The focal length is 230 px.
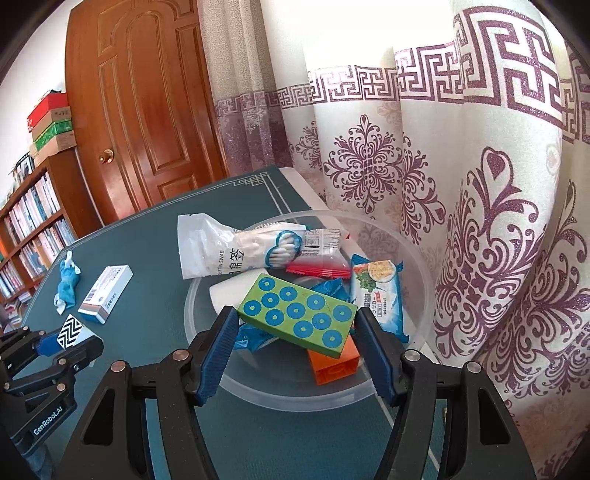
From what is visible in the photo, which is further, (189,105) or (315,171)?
(189,105)

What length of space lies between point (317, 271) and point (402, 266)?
0.285ft

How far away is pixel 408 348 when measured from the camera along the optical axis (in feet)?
0.433

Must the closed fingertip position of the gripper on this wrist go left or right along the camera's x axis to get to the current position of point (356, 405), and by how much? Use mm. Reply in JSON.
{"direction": "right", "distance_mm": 43}

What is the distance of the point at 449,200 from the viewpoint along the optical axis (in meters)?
0.150

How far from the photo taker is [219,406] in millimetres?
142

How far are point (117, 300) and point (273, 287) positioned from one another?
28.4 centimetres

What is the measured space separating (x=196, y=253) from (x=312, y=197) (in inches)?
9.88

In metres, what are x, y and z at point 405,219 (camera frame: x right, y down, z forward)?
(0.117, -0.033, 0.223)

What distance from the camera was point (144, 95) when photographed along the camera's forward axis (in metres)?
0.660

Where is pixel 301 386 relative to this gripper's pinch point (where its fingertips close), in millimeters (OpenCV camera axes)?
(3, 68, 23)

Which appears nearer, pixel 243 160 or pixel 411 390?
pixel 411 390

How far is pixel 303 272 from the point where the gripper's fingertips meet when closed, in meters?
0.104

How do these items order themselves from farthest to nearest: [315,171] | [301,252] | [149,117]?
1. [149,117]
2. [315,171]
3. [301,252]

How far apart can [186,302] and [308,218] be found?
17.4 cm

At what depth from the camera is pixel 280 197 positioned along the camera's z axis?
41.0cm

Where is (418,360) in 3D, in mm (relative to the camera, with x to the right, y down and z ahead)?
(46, 42, 70)

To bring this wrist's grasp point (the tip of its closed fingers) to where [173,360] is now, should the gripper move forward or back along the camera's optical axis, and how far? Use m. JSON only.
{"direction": "back", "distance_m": 0.060}

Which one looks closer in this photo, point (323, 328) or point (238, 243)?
point (323, 328)

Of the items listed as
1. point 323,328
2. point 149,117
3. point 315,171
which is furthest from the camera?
point 149,117

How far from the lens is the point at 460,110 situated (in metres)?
0.098

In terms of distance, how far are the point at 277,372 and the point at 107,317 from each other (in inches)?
10.14

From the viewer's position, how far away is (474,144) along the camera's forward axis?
79 millimetres

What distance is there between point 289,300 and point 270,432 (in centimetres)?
10.5

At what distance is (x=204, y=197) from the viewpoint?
1.569ft

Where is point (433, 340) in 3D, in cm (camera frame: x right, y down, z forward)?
(11.2, 7.3, 15.0)

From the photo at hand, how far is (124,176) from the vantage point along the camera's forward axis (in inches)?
32.32
